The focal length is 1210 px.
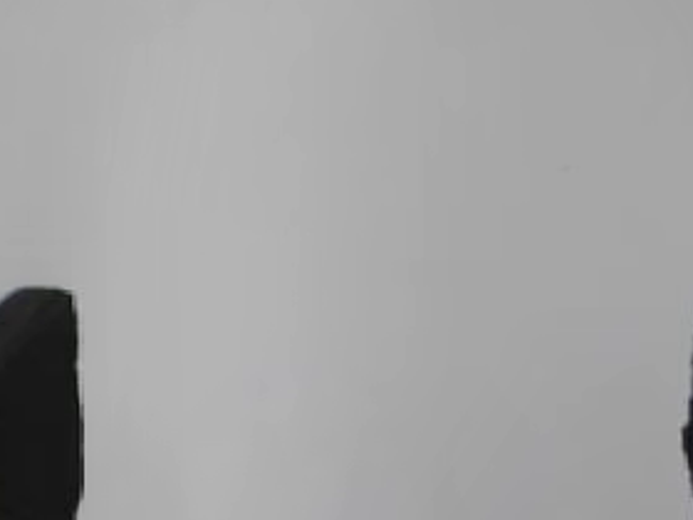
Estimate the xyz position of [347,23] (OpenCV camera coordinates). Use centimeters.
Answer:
(0.0, -8.7, 43.9)

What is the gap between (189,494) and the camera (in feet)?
1.152

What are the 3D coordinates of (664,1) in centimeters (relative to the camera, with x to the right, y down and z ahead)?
(12.0, -9.7, 44.5)

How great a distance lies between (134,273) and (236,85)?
0.264ft

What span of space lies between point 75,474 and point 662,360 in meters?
0.279

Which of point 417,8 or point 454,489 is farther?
point 417,8

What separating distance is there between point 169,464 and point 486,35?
0.189m

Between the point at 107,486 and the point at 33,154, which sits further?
the point at 33,154

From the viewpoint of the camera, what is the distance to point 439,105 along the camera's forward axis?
420 millimetres

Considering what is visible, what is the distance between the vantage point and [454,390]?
0.367 metres

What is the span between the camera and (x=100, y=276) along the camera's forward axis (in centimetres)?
38.5

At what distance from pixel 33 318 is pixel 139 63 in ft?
1.090

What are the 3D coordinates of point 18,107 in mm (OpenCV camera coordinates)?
(-112, -52, 420)

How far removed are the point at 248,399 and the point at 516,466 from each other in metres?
0.080

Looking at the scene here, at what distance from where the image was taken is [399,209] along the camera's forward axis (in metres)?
0.398

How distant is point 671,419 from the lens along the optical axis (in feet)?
1.190

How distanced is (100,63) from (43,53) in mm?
21

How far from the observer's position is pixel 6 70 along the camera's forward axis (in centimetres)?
42.8

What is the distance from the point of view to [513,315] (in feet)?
1.243

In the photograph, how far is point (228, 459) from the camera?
35.6 centimetres

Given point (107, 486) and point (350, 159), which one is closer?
point (107, 486)
